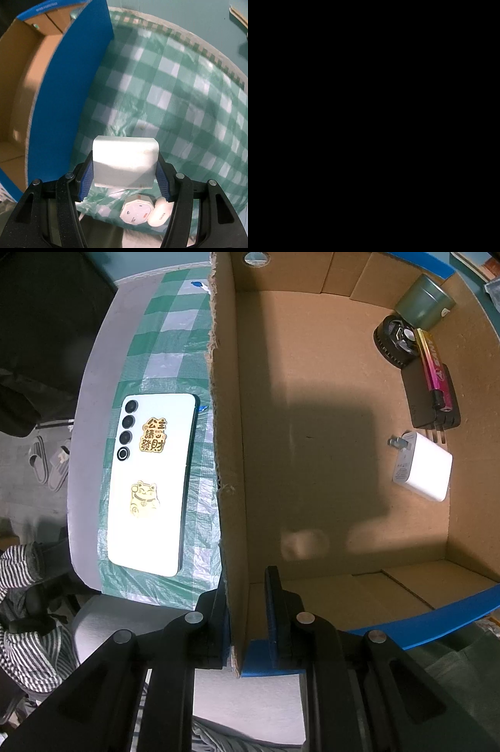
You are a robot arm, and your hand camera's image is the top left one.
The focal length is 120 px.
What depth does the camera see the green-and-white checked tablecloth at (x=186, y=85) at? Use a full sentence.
From the lens, the green-and-white checked tablecloth at (x=186, y=85) is about 17.4 centimetres away.
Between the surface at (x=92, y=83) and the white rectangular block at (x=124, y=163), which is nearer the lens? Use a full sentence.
Weighing the white rectangular block at (x=124, y=163) against the surface at (x=92, y=83) for camera distance, the nearer is the white rectangular block at (x=124, y=163).
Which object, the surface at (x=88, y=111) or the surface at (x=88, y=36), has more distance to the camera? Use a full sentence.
Out of the surface at (x=88, y=111) and the surface at (x=88, y=36), the one further from the camera is the surface at (x=88, y=111).
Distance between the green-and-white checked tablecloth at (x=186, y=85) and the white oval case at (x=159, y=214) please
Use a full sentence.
Taking depth into account, the green-and-white checked tablecloth at (x=186, y=85) and the white oval case at (x=159, y=214) are 23.1 centimetres apart.
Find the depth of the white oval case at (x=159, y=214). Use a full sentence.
Measured from the camera, the white oval case at (x=159, y=214) is 15.5 centimetres away.
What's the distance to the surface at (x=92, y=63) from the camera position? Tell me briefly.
The surface at (x=92, y=63) sits 15.5 centimetres from the camera.
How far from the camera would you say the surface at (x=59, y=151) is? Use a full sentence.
From the viewpoint of this photo, the surface at (x=59, y=151) is 14.5 centimetres away.
